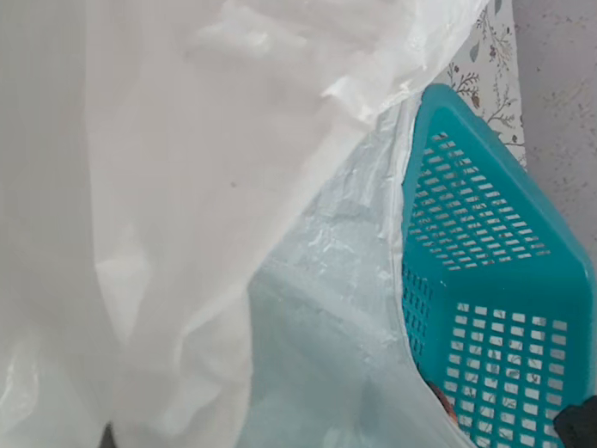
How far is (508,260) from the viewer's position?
57.8 centimetres

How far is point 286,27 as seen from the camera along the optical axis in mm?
104

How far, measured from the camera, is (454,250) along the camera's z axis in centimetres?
58.3

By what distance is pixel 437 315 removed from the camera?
612 millimetres

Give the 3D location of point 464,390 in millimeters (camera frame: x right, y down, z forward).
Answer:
(136, 132, 589)

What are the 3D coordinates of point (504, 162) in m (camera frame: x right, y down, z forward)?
(0.146, -0.047, 0.474)

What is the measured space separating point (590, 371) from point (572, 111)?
1.083ft

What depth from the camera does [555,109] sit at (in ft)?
2.54

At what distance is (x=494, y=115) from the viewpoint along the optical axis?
0.67 metres

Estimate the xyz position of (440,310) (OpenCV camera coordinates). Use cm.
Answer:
(12.5, 7.2, 61.4)

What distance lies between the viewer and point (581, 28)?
75.4 centimetres

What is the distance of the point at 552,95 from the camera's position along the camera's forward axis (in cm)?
77.4

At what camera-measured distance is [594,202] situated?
0.75 metres
